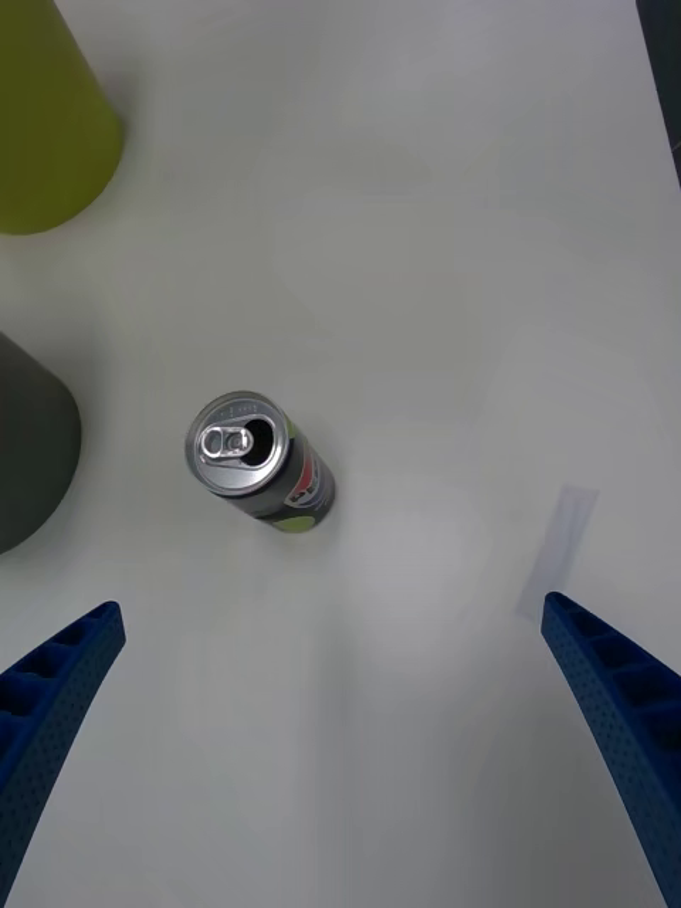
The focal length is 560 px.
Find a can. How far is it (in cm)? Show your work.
Location: (251, 451)
Edge pixels: (228, 498), (297, 429)
Size in pixels = √((297 − 228)² + (498 − 429)²) = 98 px
Actual size ≈ 4.7 cm
Distance = focal length × actual size / size in pixels = 560 × 4.7 / 98 = 26.9 cm
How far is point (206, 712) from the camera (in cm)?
33.0
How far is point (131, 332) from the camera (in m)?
0.426
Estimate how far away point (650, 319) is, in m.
0.344
